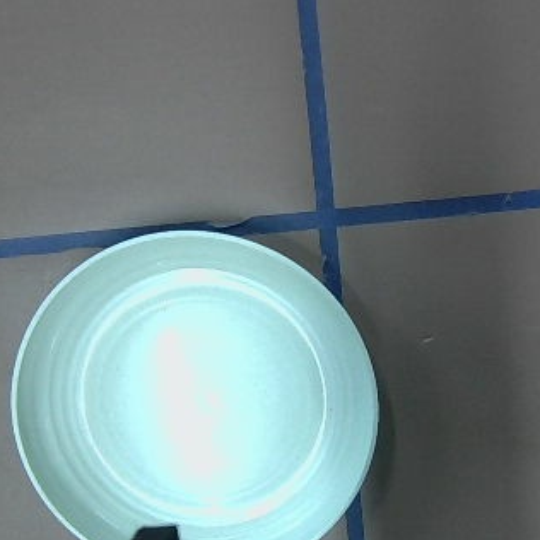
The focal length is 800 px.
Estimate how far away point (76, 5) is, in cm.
40.9
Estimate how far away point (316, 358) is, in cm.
44.7
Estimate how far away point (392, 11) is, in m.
0.41
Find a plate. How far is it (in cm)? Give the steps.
Location: (195, 380)
Edge pixels: (17, 357), (372, 450)
Size in the image = √((372 − 17)² + (450 − 357)²) = 367 px
Real size ≈ 19.9 cm
Depth = focal length × real size ÷ size in the image = 800 × 19.9 ÷ 367 = 43.4 cm
